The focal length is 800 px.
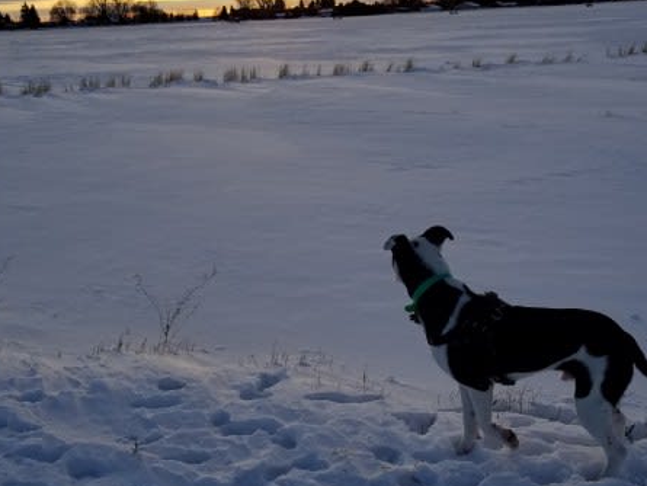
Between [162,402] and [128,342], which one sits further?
[128,342]

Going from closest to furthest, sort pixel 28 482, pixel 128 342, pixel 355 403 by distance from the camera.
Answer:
pixel 28 482 < pixel 355 403 < pixel 128 342

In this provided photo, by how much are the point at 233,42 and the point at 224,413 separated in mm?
50852

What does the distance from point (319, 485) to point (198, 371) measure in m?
2.00

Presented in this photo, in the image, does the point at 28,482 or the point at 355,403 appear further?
the point at 355,403

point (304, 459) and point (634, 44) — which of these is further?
point (634, 44)

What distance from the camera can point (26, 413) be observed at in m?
5.53

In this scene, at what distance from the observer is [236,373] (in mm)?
6392

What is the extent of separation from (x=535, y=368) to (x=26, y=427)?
3.26 m

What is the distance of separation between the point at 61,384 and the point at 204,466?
159 centimetres

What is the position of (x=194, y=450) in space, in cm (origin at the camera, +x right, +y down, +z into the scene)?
(-79, 129, 513)

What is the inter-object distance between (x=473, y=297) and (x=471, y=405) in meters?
0.72

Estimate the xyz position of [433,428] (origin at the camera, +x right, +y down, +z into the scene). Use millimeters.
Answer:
(753, 1257, 5433)

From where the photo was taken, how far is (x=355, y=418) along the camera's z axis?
553 cm

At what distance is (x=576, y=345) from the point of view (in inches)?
175

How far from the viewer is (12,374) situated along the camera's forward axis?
6149 millimetres

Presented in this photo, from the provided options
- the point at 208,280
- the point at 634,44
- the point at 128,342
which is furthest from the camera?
the point at 634,44

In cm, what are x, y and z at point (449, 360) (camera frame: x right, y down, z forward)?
(75, 70, 475)

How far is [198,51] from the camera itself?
4523 centimetres

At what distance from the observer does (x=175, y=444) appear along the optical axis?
5217mm

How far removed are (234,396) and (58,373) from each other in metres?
1.35

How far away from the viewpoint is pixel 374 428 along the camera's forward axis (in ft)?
17.7

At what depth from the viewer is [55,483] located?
472 centimetres
